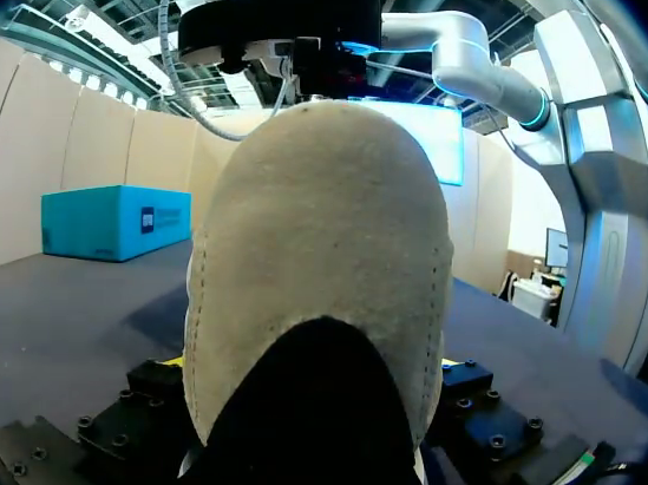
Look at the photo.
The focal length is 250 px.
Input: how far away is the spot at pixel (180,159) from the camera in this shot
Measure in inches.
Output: ~89.3 inches
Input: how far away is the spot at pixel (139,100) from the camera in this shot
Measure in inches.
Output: ~154.1 inches
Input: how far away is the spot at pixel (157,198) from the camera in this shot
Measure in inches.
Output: ~18.4 inches
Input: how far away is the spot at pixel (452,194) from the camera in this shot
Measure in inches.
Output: ~83.7 inches
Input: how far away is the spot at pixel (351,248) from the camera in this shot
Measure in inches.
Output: ~2.7 inches
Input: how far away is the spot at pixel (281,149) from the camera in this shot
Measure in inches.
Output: ~2.8 inches
